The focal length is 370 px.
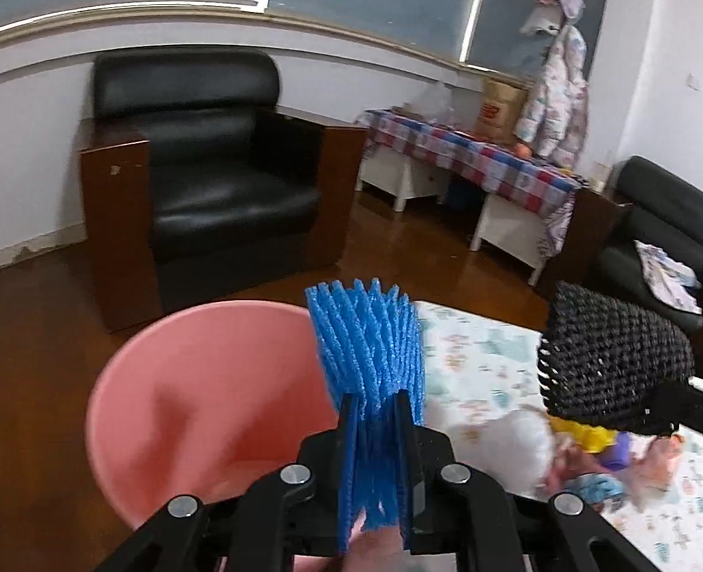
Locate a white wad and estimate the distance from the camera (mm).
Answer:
(517, 441), 224 mm

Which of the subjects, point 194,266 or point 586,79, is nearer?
point 194,266

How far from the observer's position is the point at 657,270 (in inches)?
43.30

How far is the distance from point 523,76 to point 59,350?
275.6 centimetres

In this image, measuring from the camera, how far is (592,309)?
17.2cm

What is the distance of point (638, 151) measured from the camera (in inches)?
58.97

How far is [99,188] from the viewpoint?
71.2cm

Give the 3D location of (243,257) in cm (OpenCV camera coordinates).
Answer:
(-33.9, -9.0, 112.6)

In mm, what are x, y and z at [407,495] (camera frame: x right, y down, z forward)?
(12, 46, 72)

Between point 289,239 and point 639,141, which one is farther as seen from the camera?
point 639,141

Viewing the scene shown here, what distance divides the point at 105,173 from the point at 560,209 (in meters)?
1.594

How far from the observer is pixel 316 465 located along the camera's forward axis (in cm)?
8.4

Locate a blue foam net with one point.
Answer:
(368,348)

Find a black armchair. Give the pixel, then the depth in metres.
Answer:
[212, 177], 1.114 metres

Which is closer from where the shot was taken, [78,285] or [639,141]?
[78,285]

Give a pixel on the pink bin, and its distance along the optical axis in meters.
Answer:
(182, 399), 0.303 meters

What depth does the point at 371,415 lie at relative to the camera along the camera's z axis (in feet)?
0.384

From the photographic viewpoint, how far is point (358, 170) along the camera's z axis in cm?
123.9

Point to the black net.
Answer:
(613, 363)

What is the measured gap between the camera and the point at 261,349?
33.5cm

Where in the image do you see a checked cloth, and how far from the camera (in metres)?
(481, 159), 1.593 metres

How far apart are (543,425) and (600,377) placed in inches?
4.14

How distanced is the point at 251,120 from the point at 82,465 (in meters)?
1.319
